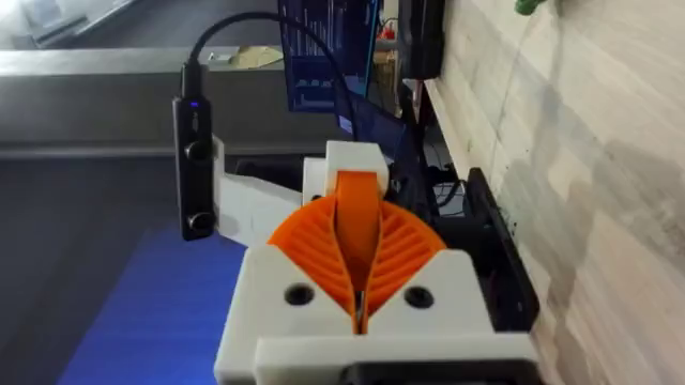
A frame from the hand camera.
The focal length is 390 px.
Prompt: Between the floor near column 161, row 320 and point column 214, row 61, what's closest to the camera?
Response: the floor near column 161, row 320

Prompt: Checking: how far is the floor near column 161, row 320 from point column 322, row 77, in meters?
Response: 1.54 meters

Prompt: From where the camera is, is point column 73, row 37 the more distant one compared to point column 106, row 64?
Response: yes

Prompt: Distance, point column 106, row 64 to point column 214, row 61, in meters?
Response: 0.78 meters

